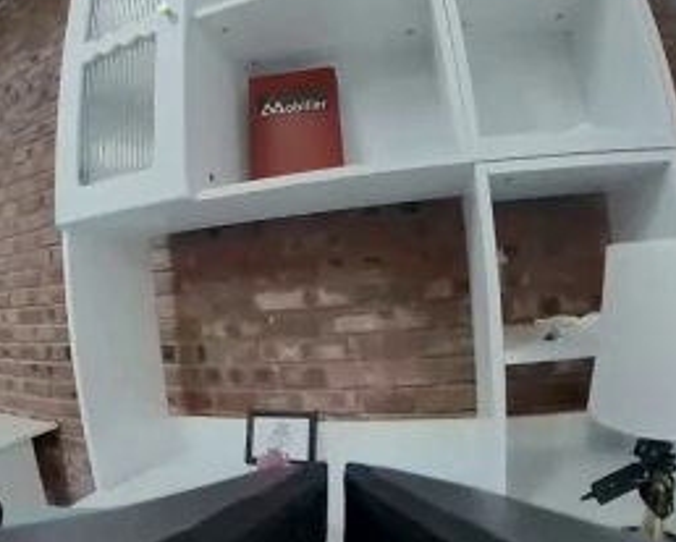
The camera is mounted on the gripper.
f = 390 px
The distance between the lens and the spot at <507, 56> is 69 cm.
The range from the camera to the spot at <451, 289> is 79 cm.
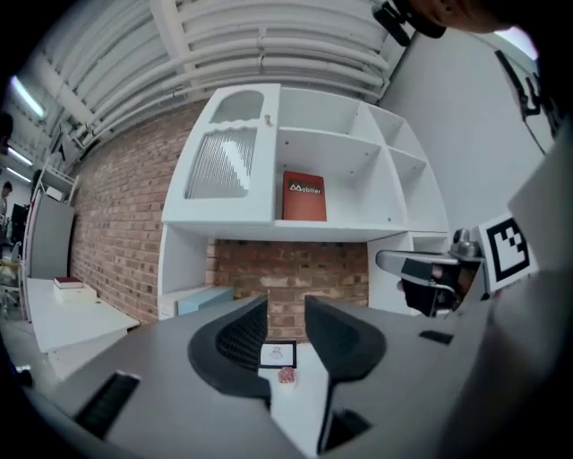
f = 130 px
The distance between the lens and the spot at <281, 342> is 44 cm.
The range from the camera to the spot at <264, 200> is 30 cm.
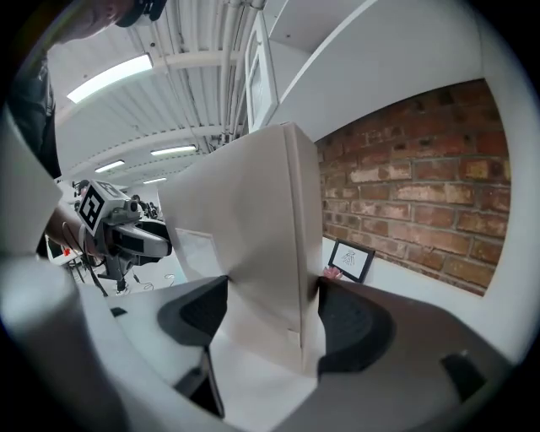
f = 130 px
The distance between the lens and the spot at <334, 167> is 51 cm.
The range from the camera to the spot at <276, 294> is 7 cm.
